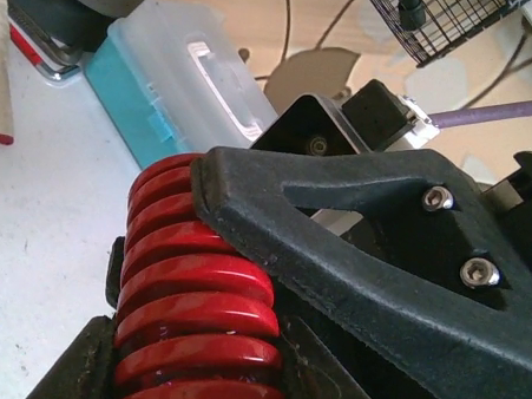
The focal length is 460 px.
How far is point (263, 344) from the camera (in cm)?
7.7
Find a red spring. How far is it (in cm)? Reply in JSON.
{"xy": [197, 371], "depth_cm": 7.2}
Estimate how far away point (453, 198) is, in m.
0.115
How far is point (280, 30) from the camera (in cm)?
57.6
